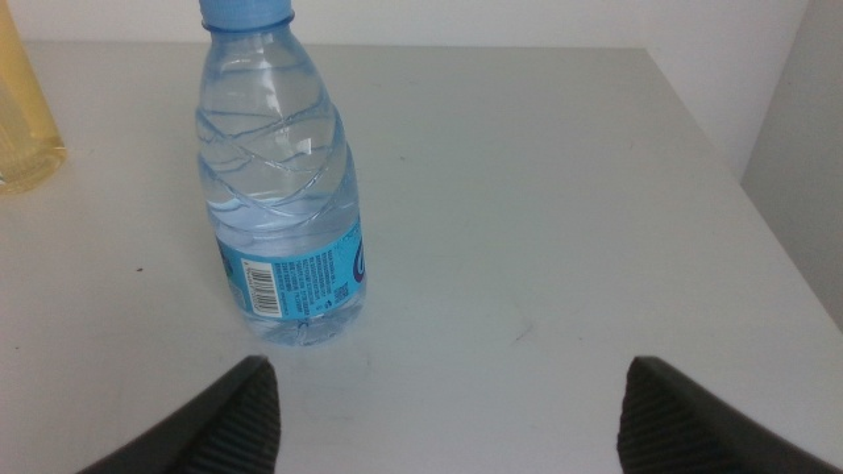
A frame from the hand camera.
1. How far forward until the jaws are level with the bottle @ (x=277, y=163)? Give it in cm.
It's 12.1 centimetres.
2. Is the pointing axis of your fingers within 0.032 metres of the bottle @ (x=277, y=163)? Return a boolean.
false
